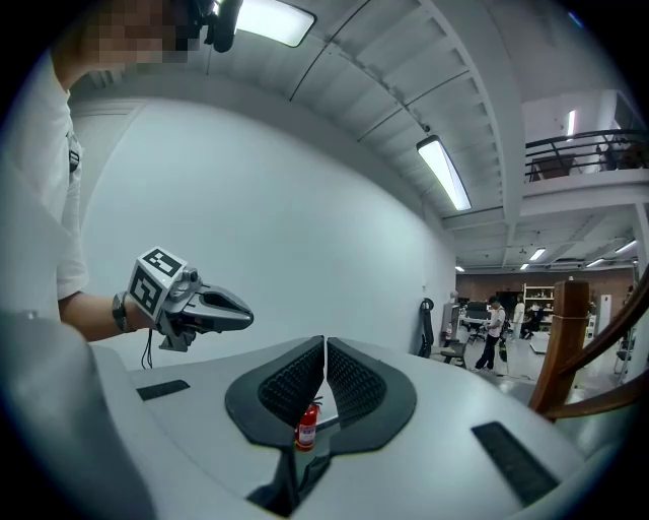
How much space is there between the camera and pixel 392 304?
4.449 feet

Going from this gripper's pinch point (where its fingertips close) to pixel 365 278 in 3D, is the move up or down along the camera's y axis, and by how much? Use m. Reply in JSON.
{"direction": "down", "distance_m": 0.076}

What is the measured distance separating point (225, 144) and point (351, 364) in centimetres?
107.4

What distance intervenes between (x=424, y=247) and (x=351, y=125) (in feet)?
5.394

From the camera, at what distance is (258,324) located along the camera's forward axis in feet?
2.382

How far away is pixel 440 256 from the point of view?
2.200 metres

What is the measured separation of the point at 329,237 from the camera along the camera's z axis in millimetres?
990

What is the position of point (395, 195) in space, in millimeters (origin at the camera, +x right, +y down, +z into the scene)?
(760, -718, 1492)

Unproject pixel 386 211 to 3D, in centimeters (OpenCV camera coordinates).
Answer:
(58.6, -48.1, 136.7)

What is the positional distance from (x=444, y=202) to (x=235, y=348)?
2960mm

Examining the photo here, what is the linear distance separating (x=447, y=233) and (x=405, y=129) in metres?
2.404

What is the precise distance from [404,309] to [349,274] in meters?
0.867

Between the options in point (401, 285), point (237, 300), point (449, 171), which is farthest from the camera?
point (401, 285)

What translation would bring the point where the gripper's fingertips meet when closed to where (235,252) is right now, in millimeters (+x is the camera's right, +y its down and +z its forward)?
(-432, -101, 581)

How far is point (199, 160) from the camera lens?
0.573m

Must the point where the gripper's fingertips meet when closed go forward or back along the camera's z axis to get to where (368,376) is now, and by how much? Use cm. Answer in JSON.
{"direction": "back", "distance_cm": 4.7}

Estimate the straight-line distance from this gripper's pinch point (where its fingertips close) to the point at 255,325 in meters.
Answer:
0.756

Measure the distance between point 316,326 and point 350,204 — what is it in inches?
35.11

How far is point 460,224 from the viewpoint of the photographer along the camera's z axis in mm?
2151

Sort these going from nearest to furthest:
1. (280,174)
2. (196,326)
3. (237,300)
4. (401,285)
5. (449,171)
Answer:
(196,326) → (237,300) → (280,174) → (449,171) → (401,285)

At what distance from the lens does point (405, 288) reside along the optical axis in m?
1.486

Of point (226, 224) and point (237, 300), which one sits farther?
point (226, 224)

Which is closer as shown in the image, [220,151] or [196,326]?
[196,326]

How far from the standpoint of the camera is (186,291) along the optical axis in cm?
18.4

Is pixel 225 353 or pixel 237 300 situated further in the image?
pixel 225 353

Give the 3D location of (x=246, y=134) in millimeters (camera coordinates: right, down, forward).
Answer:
(-471, -766, 703)

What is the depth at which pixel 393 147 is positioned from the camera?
124.7 cm
